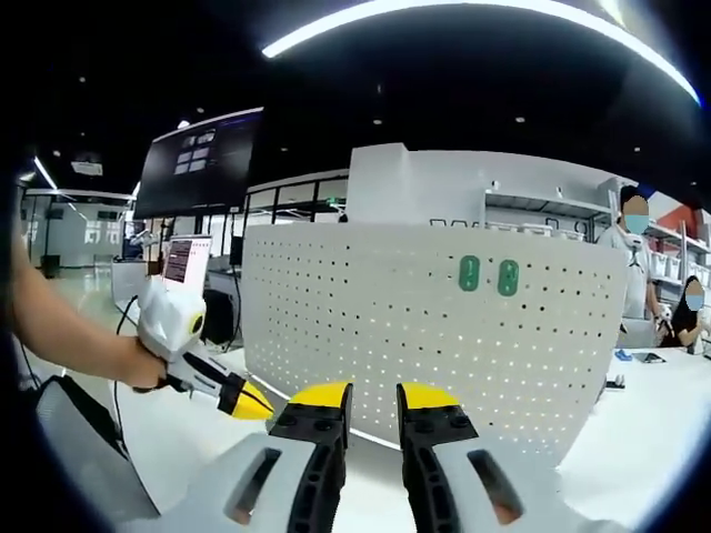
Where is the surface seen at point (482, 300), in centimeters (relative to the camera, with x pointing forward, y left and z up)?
(26.9, -14.2, -3.5)

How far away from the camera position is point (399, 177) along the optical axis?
272.3 cm

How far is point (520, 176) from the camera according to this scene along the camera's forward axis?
7.245 feet

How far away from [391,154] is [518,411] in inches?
119.75

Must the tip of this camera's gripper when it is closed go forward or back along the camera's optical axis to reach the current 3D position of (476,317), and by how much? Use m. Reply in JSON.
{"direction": "forward", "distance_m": 0.146}

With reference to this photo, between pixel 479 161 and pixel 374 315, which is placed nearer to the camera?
pixel 374 315

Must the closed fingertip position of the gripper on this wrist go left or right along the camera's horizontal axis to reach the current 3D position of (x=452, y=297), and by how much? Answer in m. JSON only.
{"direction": "right", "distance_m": 0.096}

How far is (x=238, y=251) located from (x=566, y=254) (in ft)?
9.510

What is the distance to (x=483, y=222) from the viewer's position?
6.255ft

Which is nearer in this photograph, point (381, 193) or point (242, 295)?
point (242, 295)

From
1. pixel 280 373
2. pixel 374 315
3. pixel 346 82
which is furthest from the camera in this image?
pixel 346 82

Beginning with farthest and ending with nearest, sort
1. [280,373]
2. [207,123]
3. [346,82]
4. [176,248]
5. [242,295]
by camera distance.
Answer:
[346,82] > [176,248] > [207,123] > [242,295] > [280,373]

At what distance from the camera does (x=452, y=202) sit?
2.612m

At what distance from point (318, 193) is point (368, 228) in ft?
13.370

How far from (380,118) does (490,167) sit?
1435 mm

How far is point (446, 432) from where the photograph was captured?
0.199 ft

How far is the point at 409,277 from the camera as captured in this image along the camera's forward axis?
314 millimetres

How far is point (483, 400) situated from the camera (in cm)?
26.4

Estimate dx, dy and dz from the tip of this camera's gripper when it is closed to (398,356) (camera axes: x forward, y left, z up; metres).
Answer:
(0.195, -0.031, -0.067)

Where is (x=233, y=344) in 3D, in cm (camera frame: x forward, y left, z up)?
(218.6, 148.6, -79.4)

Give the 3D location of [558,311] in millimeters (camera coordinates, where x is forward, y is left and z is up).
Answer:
(222, -237, -49)

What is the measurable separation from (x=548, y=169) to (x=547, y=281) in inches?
115.73

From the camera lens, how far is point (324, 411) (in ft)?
0.244

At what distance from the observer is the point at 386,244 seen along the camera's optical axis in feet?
1.077

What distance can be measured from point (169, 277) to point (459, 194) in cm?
283.0

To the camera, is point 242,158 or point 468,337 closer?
point 468,337

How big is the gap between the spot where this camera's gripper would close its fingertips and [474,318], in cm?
19.1
